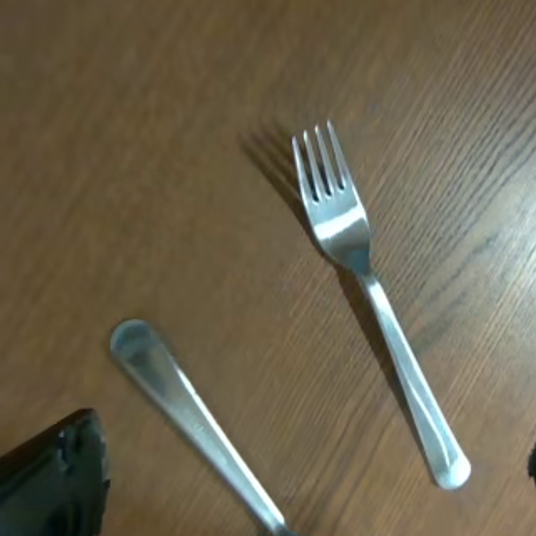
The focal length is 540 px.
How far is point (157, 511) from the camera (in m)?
0.240
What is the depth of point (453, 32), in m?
0.262
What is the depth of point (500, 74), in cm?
26.9
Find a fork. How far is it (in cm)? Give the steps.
Position in the image: (333, 204)
Endpoints: (303, 132), (447, 489)
Span in the image = √((447 - 303)² + (489 - 132)²) = 385 px
Physical span ≈ 18.8 cm
Depth = focal length · physical span / span in the image = 540 · 18.8 / 385 = 26.4 cm
